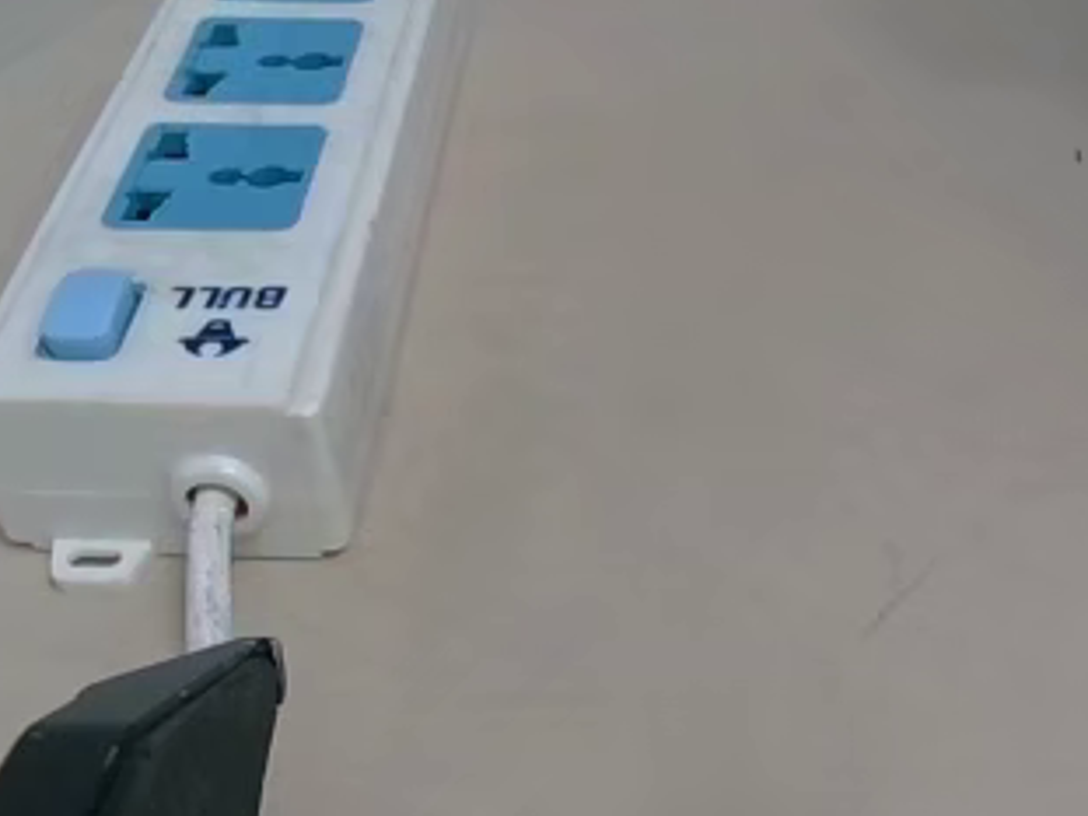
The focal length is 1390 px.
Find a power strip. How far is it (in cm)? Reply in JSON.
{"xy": [197, 320], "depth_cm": 21.3}
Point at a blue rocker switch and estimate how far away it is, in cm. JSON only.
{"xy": [89, 313], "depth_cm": 20.8}
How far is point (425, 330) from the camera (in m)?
0.263
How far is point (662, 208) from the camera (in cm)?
28.8
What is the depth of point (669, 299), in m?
0.268
